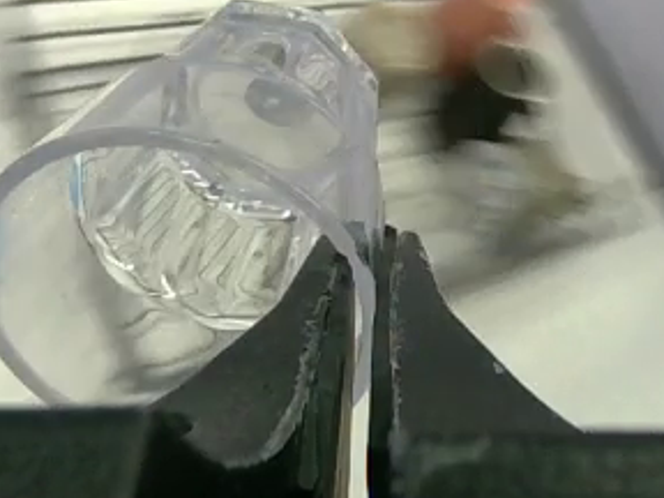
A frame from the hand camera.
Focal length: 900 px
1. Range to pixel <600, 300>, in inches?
27.7 inches
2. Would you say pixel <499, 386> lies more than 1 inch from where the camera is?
yes
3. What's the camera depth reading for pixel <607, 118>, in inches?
31.7 inches
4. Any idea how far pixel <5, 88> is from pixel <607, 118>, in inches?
20.3 inches
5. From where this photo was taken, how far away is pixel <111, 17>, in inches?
24.3 inches
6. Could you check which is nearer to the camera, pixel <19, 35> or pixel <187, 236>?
pixel <187, 236>
